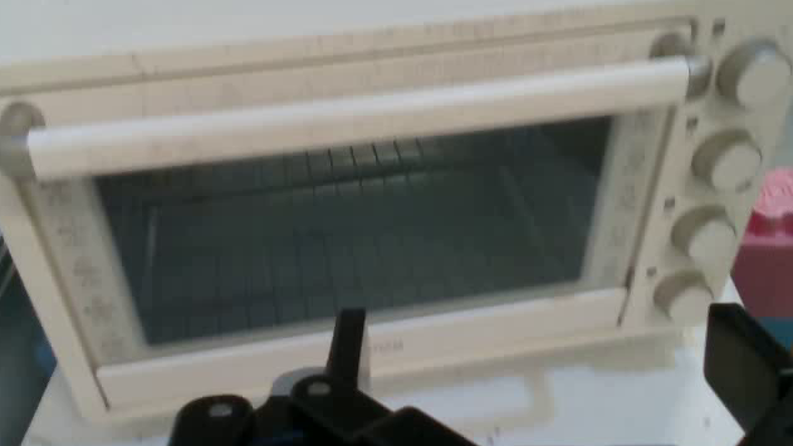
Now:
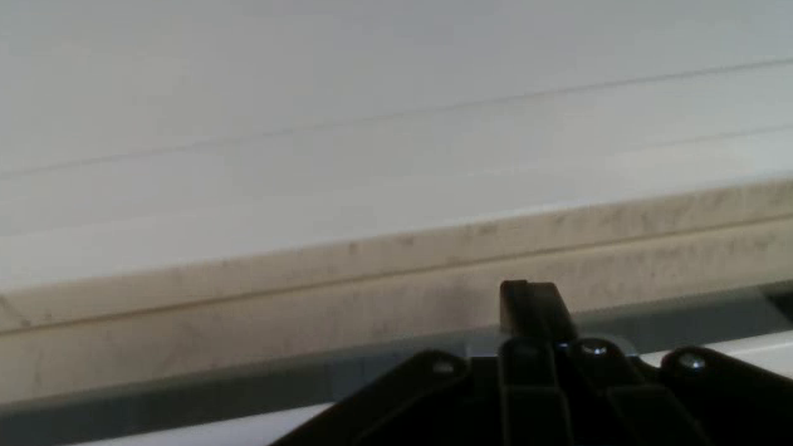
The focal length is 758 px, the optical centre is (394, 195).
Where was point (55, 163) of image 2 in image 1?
[149, 6]
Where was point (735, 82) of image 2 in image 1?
out of view
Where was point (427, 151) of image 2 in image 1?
[360, 1]
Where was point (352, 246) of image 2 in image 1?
[318, 37]
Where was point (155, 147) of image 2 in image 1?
[205, 0]
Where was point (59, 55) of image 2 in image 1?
out of view
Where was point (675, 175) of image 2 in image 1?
[490, 8]
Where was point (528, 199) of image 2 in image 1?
[412, 18]
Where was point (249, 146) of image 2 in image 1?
out of view
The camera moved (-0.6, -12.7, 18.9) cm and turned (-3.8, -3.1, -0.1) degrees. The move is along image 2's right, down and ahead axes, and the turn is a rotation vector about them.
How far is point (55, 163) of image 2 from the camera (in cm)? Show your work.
Same point in image 1: (149, 6)
Lens distortion: small
With the camera's turn undone = (149, 6) rotated by (3.8, 3.1, 0.1) degrees = (190, -45)
Disparity in y = -45 − 163 = -208 px
Pixels from centre = -45 − 195 = -240 px
Depth = (focal length × move down − pixels from centre × move ahead) ÷ disparity = (758 × (-12.7) − (-240) × 18.9) ÷ (-208) = (-9626.6 − (-4536)) ÷ (-208) = -5090.6 ÷ (-208) = 24.5 cm
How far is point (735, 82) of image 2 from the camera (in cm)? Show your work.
Same point in image 1: out of view, so can't triangulate
Depth ≈ 26.0 cm
